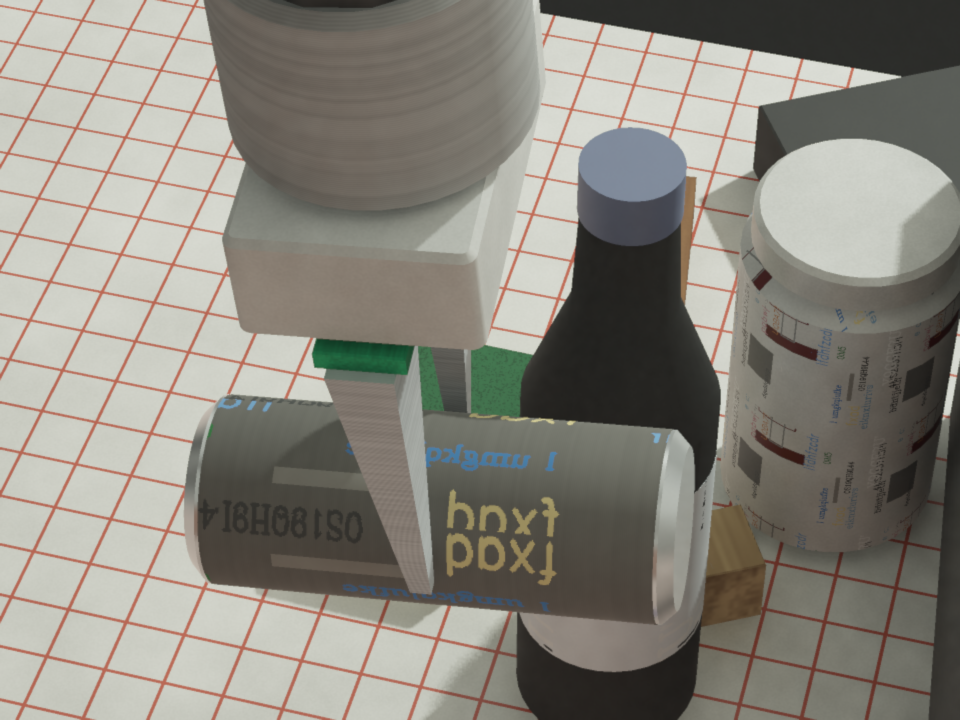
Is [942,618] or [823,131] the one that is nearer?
[942,618]

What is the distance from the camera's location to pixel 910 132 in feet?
3.63

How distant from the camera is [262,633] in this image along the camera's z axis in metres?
0.99

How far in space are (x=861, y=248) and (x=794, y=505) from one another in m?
0.11

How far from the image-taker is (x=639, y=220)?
804 mm

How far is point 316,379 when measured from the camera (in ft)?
3.50

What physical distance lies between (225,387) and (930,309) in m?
0.27

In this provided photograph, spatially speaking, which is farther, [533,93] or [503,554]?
[503,554]

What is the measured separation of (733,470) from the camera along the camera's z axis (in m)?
1.01

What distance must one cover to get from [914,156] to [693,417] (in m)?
0.15

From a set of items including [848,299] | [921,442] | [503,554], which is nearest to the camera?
[503,554]

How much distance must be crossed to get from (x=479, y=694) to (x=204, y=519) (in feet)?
0.67

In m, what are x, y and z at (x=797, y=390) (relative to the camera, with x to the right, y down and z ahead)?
(0.103, 0.010, 0.952)

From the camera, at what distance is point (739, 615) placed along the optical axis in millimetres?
990

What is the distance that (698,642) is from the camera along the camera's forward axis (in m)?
0.95

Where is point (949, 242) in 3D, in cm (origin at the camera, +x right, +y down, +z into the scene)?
(14.8, -3.7, 92.5)

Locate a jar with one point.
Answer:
[842,344]

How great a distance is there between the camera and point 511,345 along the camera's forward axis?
108.0 cm
